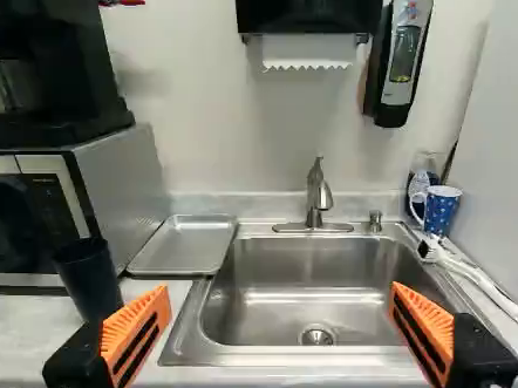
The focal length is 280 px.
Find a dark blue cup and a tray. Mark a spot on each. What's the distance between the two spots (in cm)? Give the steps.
Dark blue cup: at (443, 198), depth ≈ 72.6 cm
Tray: at (188, 245), depth ≈ 76.3 cm
Offset in the image plane ≈ 69.4 cm
Depth offset = 76.3 − 72.6 = 3.7 cm
Total distance = √(offset in the image plane² + depth offset²) = √(69.4² + 3.7²) = 69.5 cm
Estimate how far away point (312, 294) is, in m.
0.843
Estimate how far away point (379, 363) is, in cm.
45.4
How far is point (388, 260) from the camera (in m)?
0.790
